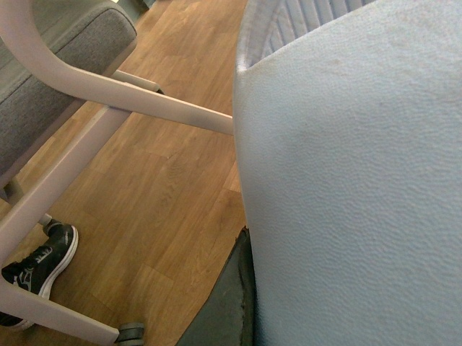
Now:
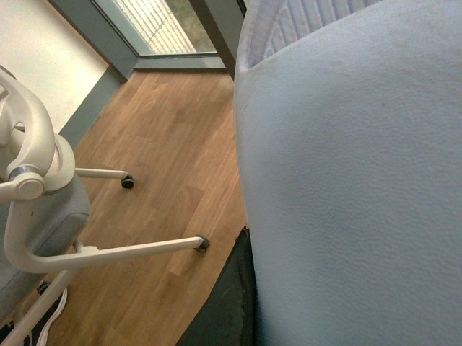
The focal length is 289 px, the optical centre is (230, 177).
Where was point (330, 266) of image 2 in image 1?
moved
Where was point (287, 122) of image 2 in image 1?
moved
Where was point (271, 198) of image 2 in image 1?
moved
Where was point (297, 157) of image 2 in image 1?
moved
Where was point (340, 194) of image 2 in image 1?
moved
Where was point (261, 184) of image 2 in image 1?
moved
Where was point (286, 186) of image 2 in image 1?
moved
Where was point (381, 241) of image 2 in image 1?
moved
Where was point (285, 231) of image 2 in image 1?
moved
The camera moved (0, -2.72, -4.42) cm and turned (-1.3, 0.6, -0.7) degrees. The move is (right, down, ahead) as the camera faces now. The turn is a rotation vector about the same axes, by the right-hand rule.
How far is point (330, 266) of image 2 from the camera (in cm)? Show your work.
In image 1: it moved, so can't triangulate
Depth ≈ 6.2 cm
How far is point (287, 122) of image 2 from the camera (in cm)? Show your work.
In image 1: it moved, so can't triangulate
Depth ≈ 6.3 cm
